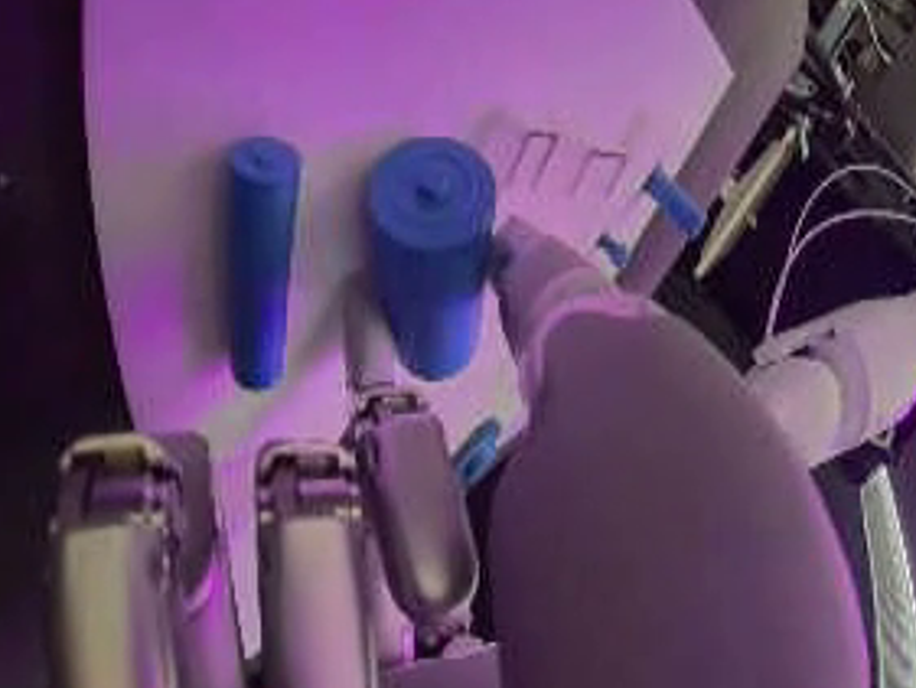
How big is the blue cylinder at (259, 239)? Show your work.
True size ≈ 4.8 cm
Edges: (252, 386), (264, 139)
Size in the image = √((264 - 252)² + (386 - 139)²) = 247 px
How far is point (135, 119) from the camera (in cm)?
5.6
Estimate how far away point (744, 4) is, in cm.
21.3
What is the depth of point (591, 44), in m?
0.136
